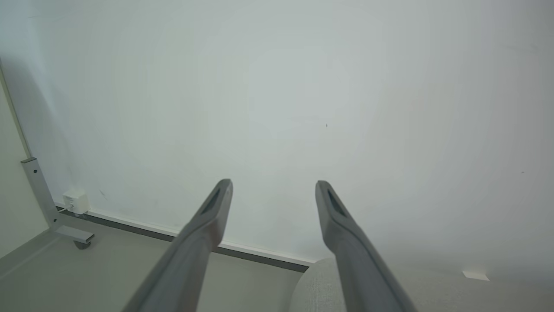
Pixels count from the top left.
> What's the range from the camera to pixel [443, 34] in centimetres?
Pixel [443, 34] lies at roughly 46.1 cm from the camera.
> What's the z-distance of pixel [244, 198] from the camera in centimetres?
Pixel [244, 198] has a depth from the camera of 76.1 cm.
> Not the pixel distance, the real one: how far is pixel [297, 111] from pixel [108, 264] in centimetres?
The direct distance between pixel [297, 111] and pixel [108, 264] works out to 90.6 cm.
